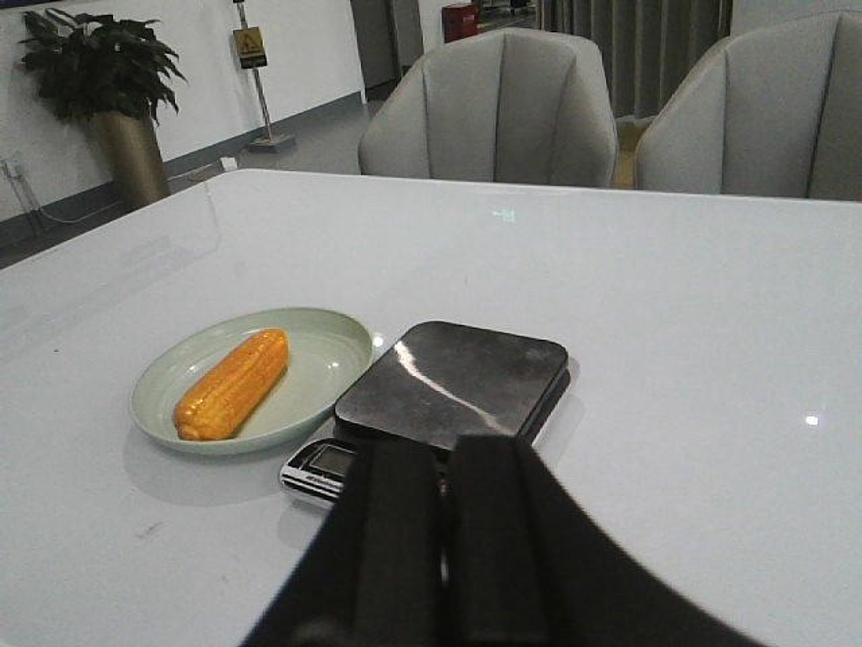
**Question:** Which side of the image centre has room free of the corn, right or left?
A: left
B: right
**Answer:** B

**Question:** For someone behind the camera facing the same way, is the corn on their right-hand side?
A: no
B: yes
**Answer:** A

